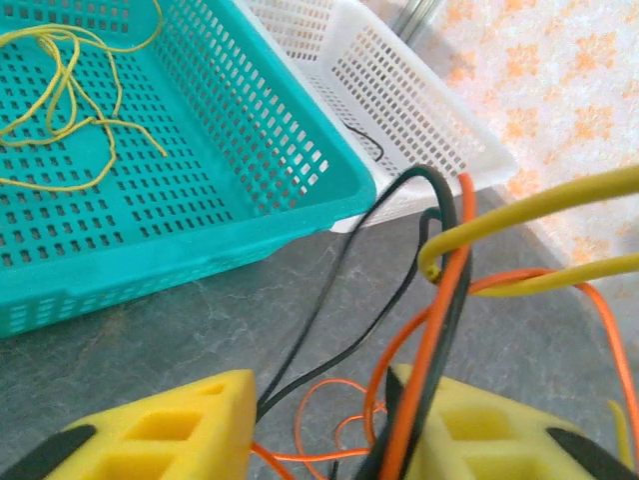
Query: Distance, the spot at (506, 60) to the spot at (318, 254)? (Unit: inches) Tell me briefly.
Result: ~19.4 inches
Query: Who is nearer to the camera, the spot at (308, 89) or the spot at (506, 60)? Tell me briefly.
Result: The spot at (308, 89).
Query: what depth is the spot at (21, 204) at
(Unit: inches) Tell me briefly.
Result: Looks like 9.9 inches.
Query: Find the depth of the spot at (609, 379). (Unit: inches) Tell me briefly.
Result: Estimated at 18.3 inches.
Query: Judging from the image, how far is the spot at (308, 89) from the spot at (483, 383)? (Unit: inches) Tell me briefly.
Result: roughly 11.9 inches
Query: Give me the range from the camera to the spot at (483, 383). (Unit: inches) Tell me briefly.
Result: Maybe 14.2 inches.
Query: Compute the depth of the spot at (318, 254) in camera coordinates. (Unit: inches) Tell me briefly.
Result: Somewhere near 14.1 inches.
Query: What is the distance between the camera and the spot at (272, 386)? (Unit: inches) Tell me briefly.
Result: Looks like 10.3 inches.
